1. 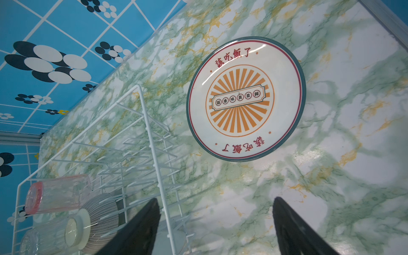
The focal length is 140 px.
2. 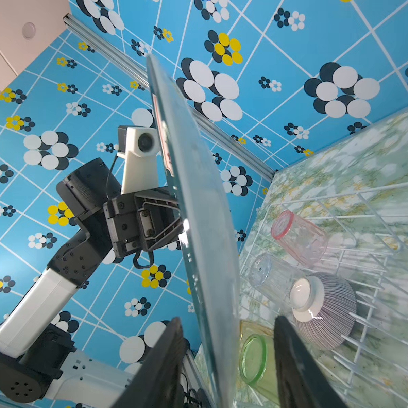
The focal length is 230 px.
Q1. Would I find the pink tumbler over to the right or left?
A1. right

